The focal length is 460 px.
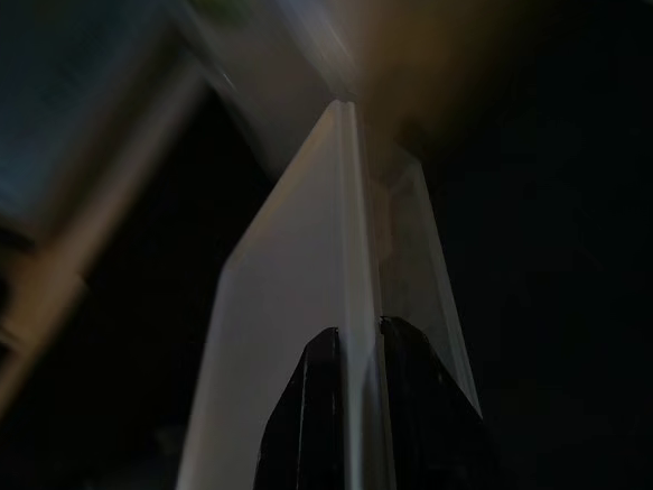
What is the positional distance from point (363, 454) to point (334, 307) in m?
0.044

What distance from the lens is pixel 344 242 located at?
124 millimetres

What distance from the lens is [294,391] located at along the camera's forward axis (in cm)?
8.5

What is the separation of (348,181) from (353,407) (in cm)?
7.4

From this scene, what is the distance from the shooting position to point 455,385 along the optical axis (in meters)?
0.083

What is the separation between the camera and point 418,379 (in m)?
0.082

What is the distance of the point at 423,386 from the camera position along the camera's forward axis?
0.081 meters

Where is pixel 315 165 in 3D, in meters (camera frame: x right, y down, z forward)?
(-0.004, -0.030, 0.174)

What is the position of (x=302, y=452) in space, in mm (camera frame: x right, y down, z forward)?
(-4, 32, 71)

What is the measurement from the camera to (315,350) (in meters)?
0.100

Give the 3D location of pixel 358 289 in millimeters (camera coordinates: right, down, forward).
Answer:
(8, 11, 111)

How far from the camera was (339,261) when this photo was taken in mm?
123

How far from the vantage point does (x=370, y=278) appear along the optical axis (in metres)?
0.114

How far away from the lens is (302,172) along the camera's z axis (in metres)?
0.185
